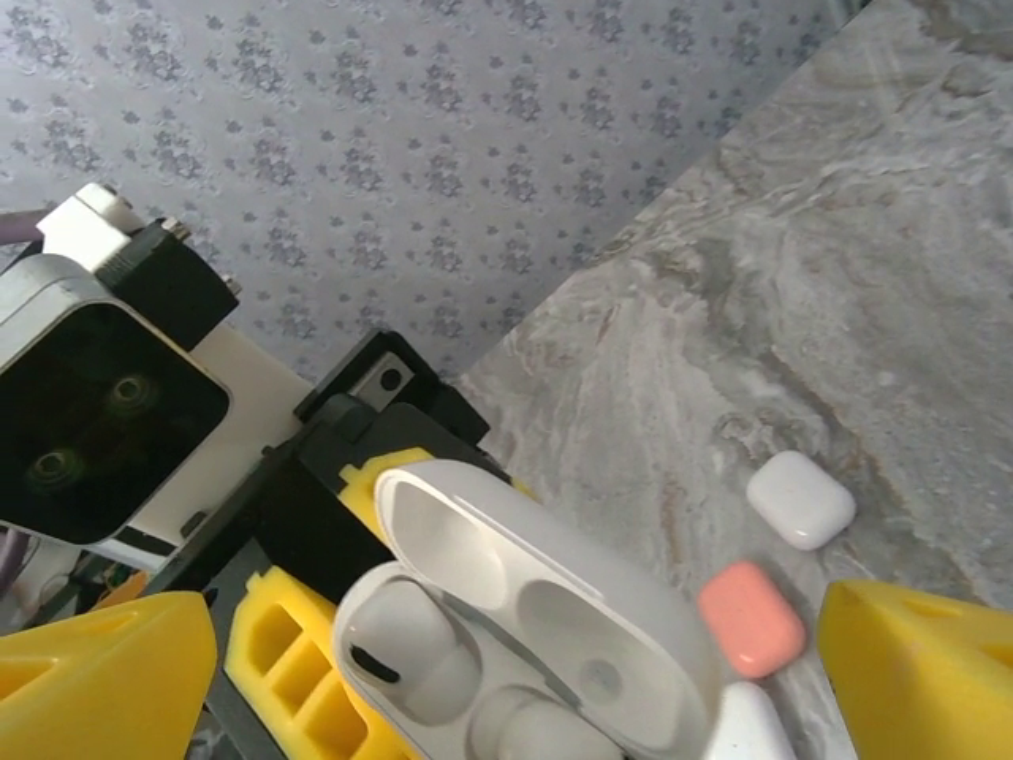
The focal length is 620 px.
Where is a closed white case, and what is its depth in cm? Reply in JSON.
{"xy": [800, 499], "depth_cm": 35.4}
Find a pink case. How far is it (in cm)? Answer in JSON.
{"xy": [752, 618], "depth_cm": 33.2}
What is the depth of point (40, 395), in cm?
10.3
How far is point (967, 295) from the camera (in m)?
0.381
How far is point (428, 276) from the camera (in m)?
0.720
